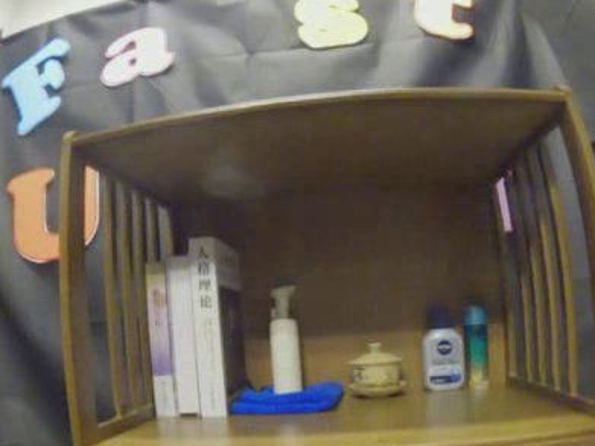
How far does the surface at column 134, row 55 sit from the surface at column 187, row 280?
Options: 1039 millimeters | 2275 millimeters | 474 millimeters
1039 millimeters

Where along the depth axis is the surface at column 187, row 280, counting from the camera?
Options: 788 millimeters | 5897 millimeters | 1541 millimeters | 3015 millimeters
788 millimeters

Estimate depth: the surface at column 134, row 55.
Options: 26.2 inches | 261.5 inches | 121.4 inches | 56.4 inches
56.4 inches

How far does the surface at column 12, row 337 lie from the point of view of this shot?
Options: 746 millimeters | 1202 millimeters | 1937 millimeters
1202 millimeters

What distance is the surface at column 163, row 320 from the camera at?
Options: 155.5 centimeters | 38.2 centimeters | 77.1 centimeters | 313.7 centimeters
77.1 centimeters

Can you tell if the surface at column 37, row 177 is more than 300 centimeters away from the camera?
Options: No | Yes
No

